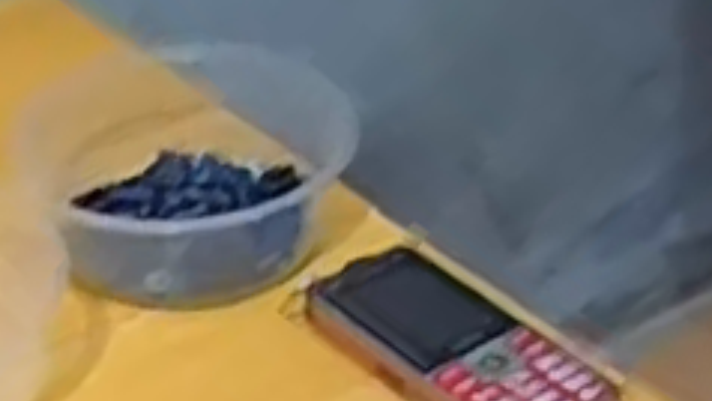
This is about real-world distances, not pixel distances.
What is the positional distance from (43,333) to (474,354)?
17.8 centimetres

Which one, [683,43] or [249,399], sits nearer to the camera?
[249,399]

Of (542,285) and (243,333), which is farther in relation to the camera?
(542,285)

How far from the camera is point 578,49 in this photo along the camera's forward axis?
50.67 inches

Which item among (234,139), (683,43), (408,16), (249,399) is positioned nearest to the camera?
(249,399)

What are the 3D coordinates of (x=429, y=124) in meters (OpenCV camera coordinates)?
(0.054, -0.056, 1.237)

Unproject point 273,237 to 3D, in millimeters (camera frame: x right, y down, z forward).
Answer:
(-34, 16, 694)

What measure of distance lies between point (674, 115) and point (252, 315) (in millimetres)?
793

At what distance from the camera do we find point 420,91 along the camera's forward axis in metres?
1.197

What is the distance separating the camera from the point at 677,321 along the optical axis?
1.469 meters

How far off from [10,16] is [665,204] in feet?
2.328

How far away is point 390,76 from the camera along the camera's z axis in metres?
1.177

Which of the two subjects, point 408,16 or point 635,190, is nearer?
point 408,16

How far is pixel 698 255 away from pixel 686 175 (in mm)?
84

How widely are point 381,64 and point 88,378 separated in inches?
21.78

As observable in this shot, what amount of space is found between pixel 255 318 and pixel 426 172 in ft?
2.001

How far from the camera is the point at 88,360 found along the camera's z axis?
67.8 centimetres

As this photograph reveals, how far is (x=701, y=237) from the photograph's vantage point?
1.472 metres

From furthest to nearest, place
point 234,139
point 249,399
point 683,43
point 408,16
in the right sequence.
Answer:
1. point 683,43
2. point 408,16
3. point 234,139
4. point 249,399

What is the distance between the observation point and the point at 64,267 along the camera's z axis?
0.690 meters

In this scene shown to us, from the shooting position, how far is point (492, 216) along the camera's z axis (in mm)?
1332

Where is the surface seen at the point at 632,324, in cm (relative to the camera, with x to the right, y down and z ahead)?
(24.2, 10.8, 145.3)

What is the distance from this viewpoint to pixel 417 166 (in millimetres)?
1266
